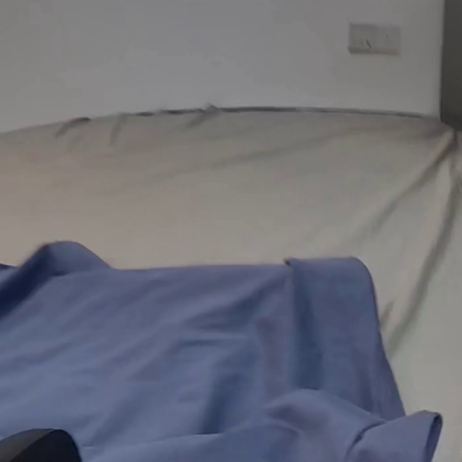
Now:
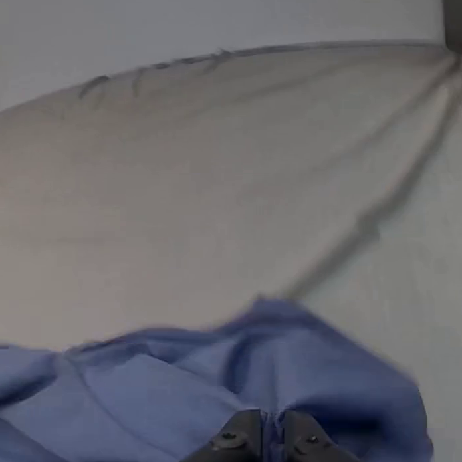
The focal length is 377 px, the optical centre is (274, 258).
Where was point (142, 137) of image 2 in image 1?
[109, 195]
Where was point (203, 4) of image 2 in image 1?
[196, 54]
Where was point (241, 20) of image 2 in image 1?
[233, 76]
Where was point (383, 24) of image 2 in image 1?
[378, 93]
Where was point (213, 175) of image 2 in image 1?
[181, 256]
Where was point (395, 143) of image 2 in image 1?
[395, 235]
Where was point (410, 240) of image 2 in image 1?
[417, 372]
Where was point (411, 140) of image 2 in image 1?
[412, 231]
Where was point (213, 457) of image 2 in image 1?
on the gripper
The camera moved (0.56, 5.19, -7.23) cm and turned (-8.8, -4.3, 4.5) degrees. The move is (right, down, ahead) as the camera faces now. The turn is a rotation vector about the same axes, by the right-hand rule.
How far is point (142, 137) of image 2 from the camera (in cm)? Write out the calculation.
Match in image 1: (109, 195)
Lens distortion: too large to triangulate
Depth by eye ≈ 64.9 cm
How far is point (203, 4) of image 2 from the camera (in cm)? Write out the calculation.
Match in image 1: (196, 54)
Lens distortion: too large to triangulate
Depth by eye ≈ 111.3 cm
